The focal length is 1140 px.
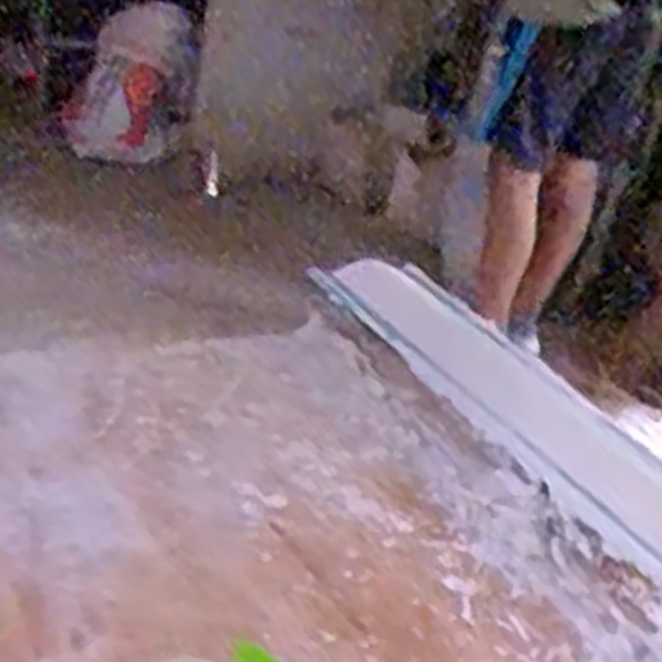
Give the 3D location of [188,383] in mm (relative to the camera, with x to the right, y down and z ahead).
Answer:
(-116, 43, 929)

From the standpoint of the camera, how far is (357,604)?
0.709m

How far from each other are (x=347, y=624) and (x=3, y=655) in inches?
8.29

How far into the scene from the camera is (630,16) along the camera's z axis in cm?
271.1

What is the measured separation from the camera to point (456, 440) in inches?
35.93

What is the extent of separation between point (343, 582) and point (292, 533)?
54 millimetres

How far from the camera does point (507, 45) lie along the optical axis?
9.079ft

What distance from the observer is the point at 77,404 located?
2.830 feet

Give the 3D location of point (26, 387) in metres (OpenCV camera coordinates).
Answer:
(-0.232, 0.043, 0.860)

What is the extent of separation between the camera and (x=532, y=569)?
0.790 metres

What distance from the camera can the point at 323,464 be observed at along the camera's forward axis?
833 millimetres

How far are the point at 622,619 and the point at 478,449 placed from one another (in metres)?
0.191

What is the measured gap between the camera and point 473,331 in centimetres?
102.3

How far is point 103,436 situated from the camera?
0.822m

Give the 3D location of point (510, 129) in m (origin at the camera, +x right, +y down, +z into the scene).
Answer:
(0.411, -0.457, 2.819)
